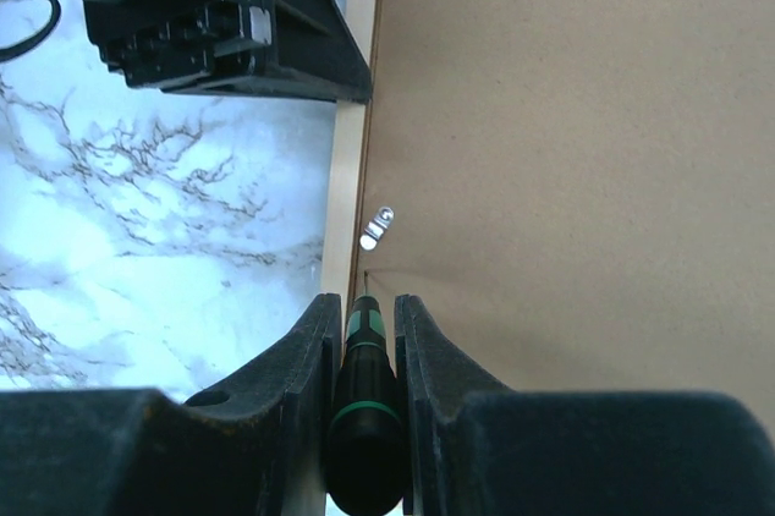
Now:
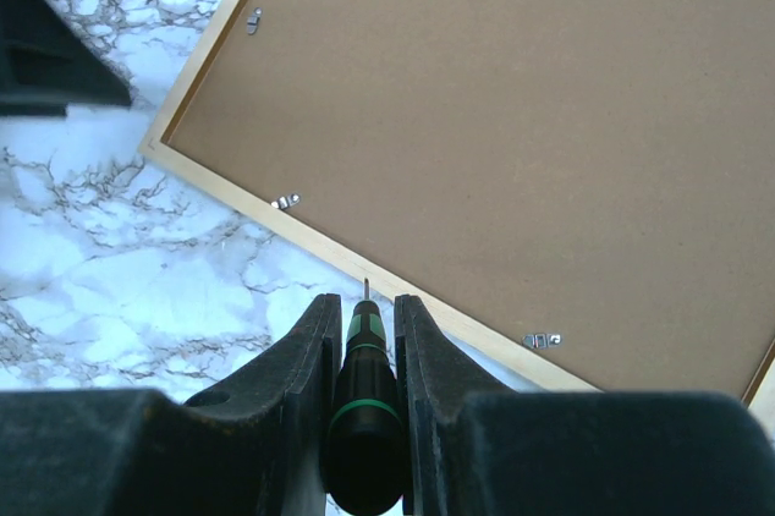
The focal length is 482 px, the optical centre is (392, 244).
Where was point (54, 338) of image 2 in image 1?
[73, 351]
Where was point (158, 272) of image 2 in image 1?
[217, 291]
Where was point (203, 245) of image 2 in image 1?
[283, 265]
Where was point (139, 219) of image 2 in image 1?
[193, 212]
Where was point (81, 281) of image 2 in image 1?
[109, 283]
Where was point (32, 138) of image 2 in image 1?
[37, 67]
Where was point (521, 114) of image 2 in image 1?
out of view
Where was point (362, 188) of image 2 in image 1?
[537, 233]
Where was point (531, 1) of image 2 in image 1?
out of view
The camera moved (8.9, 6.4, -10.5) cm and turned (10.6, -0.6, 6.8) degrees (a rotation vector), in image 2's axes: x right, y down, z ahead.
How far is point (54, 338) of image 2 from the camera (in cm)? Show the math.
Match in image 1: (73, 351)
Lens distortion: small
Corrected for the turn = (73, 351) rotated by (-10.6, 0.6, -6.8) degrees = (80, 489)
Disparity in y = 489 - 338 = 151 px
Pixels from centre = 489 - 244 = 245 px
Depth = (focal length × move down - pixels from centre × move ahead) / disparity = (482 × 6.4 - 245 × (-10.5)) / 151 = (3084.8 - (-2572.5)) / 151 = 5657.3 / 151 = 37.5 cm
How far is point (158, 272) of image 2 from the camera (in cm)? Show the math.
Match in image 1: (217, 291)
Lens distortion: small
Corrected for the turn = (217, 291) rotated by (-10.6, 0.6, -6.8) degrees = (228, 404)
Disparity in y = 404 - 272 = 132 px
Pixels from centre = 404 - 244 = 160 px
Depth = (focal length × move down - pixels from centre × move ahead) / disparity = (482 × 6.4 - 160 × (-10.5)) / 132 = (3084.8 - (-1680)) / 132 = 4764.8 / 132 = 36.1 cm
